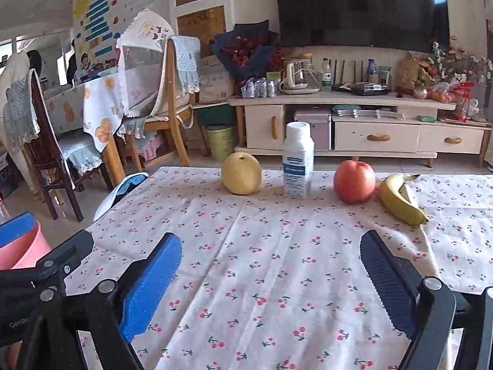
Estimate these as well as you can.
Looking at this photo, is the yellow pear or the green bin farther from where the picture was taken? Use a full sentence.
Of the pair the yellow pear and the green bin, the one farther out is the green bin.

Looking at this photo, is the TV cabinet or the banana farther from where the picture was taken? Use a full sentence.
Of the pair the TV cabinet and the banana, the one farther out is the TV cabinet.

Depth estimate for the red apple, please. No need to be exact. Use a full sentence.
Measured from the camera, the red apple is 40 centimetres away.

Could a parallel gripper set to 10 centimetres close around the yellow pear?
yes

